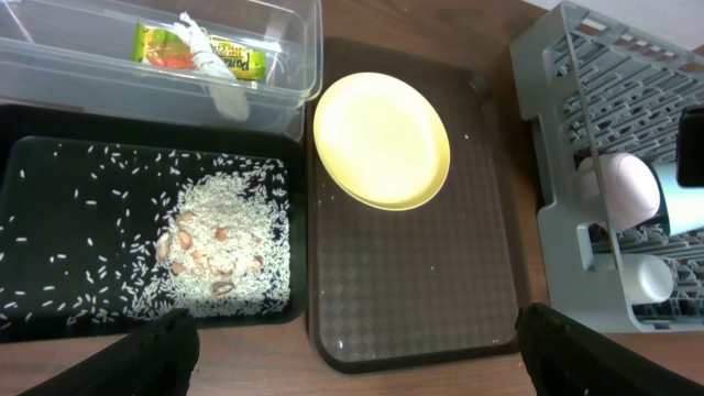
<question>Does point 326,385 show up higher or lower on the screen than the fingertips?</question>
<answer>Point 326,385 is lower in the picture.</answer>
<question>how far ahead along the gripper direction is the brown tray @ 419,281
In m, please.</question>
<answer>0.267 m along the approach axis.</answer>
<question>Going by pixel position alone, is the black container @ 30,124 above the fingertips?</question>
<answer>Yes.</answer>
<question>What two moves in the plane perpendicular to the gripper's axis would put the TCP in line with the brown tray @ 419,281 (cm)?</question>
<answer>It's 7.7 cm right and 20.3 cm down.</answer>
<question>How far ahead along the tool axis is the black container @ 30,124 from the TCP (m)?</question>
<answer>That'd be 0.233 m.</answer>
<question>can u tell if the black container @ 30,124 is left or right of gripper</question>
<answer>Looks like left.</answer>
